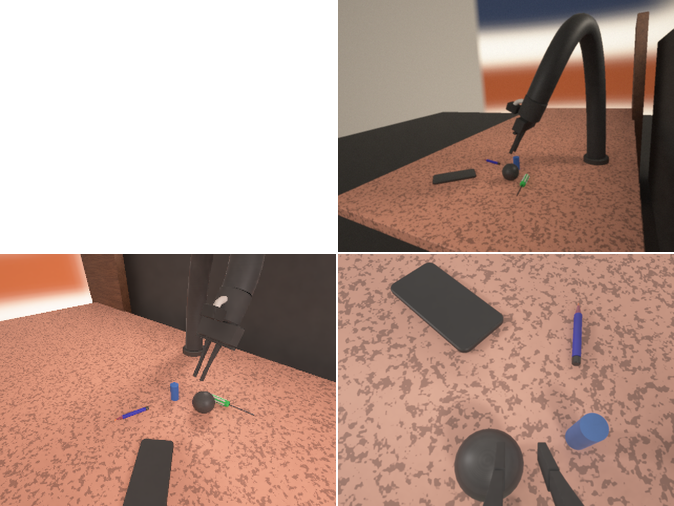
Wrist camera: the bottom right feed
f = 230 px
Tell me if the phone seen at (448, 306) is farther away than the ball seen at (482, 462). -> yes
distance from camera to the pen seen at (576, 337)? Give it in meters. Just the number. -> 0.264
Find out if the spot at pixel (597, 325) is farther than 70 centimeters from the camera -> no
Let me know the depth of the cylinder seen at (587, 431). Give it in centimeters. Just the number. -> 18.0
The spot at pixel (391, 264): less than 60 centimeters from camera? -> yes
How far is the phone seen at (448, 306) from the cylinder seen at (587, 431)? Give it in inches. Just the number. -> 8.5
